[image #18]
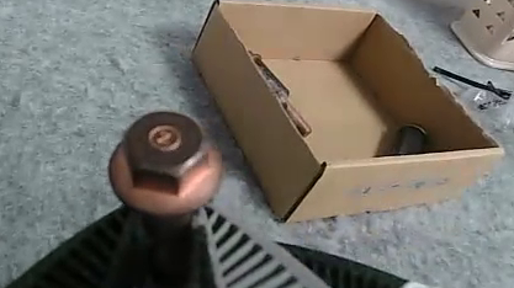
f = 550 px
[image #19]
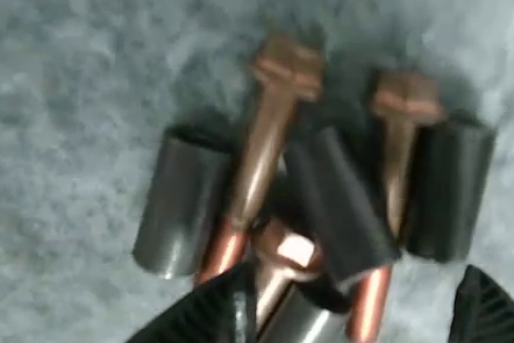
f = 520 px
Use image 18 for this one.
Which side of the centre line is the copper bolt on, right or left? left
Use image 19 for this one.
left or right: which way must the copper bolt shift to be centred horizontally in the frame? left
